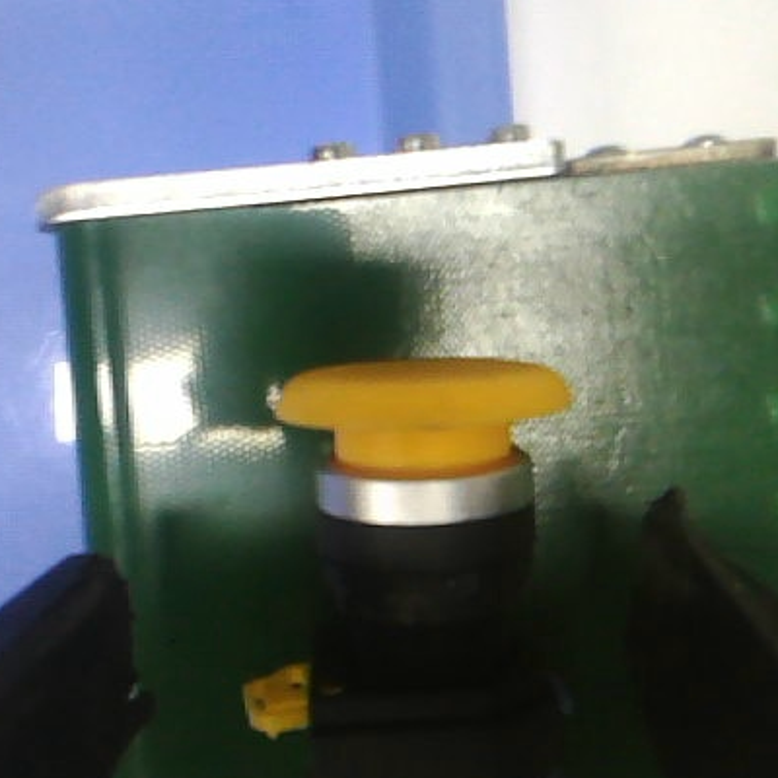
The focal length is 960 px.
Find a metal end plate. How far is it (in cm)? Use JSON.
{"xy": [302, 179], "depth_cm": 13.2}
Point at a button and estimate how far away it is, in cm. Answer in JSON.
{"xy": [426, 553], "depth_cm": 10.8}
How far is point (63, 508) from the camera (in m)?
0.203
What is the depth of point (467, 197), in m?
0.131
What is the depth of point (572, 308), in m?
0.132
